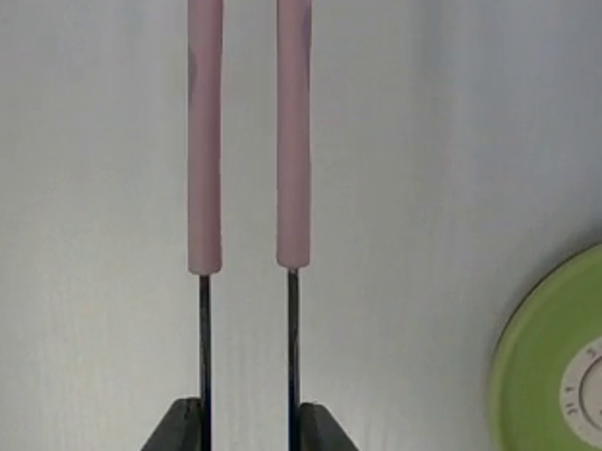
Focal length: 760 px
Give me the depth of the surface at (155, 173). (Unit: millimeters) Around 262 millimeters.
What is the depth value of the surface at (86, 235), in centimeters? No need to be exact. Around 27 centimeters.
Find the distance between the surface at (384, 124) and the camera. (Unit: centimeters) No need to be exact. Around 26 centimeters.
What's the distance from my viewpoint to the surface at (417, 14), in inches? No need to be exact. Around 10 inches.
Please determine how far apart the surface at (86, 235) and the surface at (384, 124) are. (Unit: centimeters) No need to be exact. Around 11 centimeters.
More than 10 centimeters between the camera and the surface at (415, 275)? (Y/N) Y.
